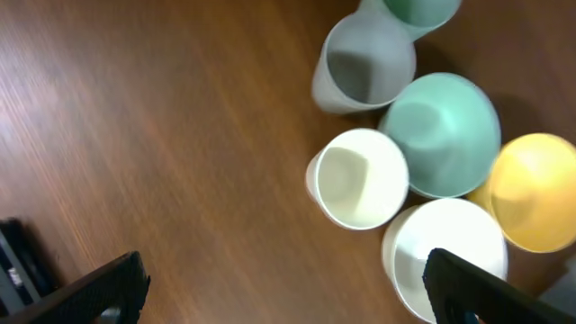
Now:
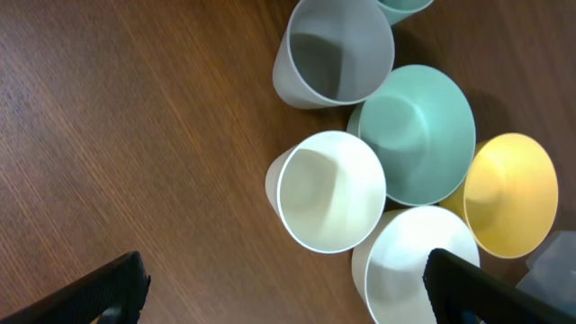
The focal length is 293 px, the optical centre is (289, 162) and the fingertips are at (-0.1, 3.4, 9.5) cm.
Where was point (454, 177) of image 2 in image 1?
[478, 173]
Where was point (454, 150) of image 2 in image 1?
[477, 149]
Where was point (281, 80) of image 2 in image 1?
[319, 90]
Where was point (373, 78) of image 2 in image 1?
[397, 85]
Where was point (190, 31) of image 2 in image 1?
[246, 53]
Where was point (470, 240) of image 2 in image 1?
[496, 233]
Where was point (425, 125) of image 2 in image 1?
[450, 127]
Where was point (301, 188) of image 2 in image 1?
[336, 180]
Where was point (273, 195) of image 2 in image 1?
[312, 186]
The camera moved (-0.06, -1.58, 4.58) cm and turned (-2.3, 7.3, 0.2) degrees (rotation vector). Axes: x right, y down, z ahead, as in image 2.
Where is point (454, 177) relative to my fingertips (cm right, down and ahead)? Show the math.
In image 1: (478, 173)
Lens distortion: small
With the camera's turn undone = (478, 173) rotated by (2.3, -7.3, -0.2) degrees = (429, 160)
Parallax in x = 429 - 454 = -25 px
Pixels from centre = 429 - 289 = 140 px
Depth = (focal length * move right - pixels from centre * move ahead) / parallax = (293 * (-0.06) - 140 * 4.58) / (-25) = (-17.58 - 641.2) / (-25) = -658.78 / (-25) = 26.4 cm
Right of the camera ≈ 15.1 cm
Down from the camera ≈ 1.4 cm
From the fingertips = (right, down, depth) - fingertips = (15.1, 1.4, 26.4) - (-0.1, 3.4, 9.5) = (15.2, -2.0, 16.9) cm
Is that point where the fingertips would close? no
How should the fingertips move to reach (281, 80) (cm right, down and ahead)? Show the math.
In image 1: (319, 90)
Lens distortion: small
With the camera's turn undone = (319, 90) rotated by (2.3, -7.3, -0.2) degrees = (281, 78)
Parallax in y = 78 - 80 = -2 px, too small to triangulate
Estimated depth ≈ 21.8 cm
Right of the camera = (x - centre x) * depth / focal length = (281 - 289) * 21.8 / 293 = -0.6 cm
Down from the camera = (y - centre y) * depth / focal length = (80 - 162) * 21.8 / 293 = -6.1 cm
From the fingertips = (right, down, depth) - fingertips = (-0.6, -6.1, 21.8) - (-0.1, 3.4, 9.5) = (-0.5, -9.5, 12.3) cm
Is that point where the fingertips would close? no
